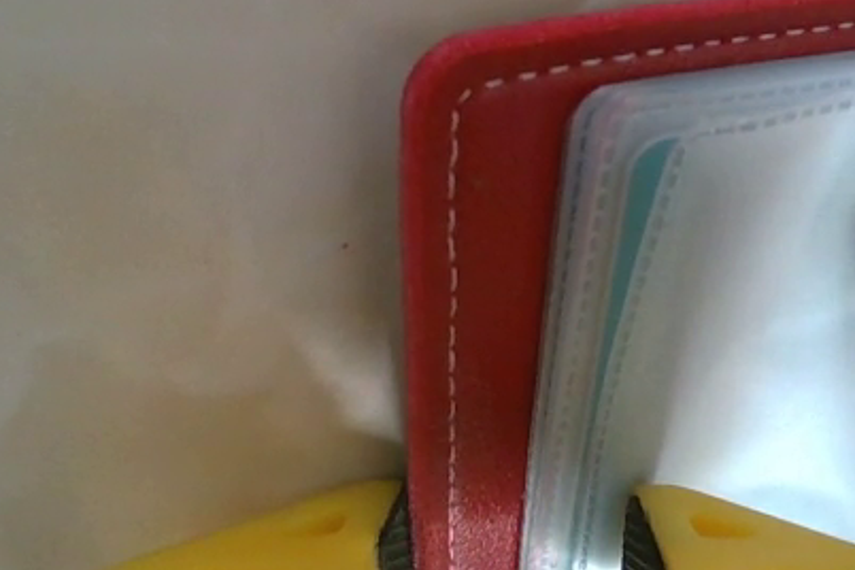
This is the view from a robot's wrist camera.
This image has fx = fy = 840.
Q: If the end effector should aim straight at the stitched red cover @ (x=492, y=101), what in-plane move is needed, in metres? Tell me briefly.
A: Approximately 0.002m left and 0.051m up.
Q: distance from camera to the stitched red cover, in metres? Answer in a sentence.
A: I'd say 0.066m.
